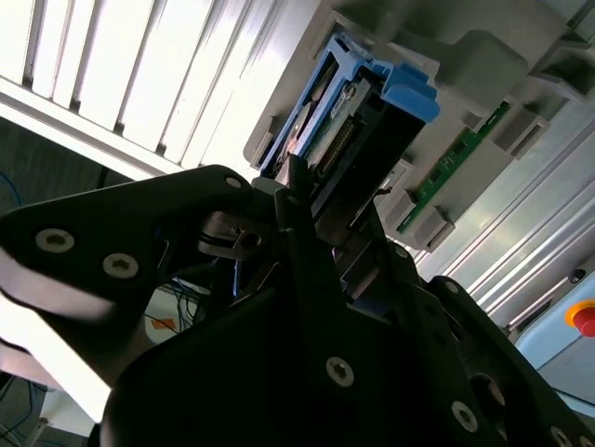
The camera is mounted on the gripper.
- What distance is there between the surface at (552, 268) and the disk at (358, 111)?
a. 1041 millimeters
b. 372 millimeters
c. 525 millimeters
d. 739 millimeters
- b
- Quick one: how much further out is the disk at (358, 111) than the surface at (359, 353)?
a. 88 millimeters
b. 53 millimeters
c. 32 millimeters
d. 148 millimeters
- b
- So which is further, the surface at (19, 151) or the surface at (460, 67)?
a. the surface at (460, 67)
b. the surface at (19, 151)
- b
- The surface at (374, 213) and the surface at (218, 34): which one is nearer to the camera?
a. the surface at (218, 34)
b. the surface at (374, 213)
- b
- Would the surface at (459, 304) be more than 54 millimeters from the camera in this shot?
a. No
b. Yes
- b
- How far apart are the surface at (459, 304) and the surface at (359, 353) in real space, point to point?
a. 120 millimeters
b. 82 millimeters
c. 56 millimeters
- c
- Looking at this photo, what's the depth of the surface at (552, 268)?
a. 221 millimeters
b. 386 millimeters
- b
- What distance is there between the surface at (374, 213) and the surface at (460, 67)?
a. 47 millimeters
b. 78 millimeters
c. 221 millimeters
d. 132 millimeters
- b
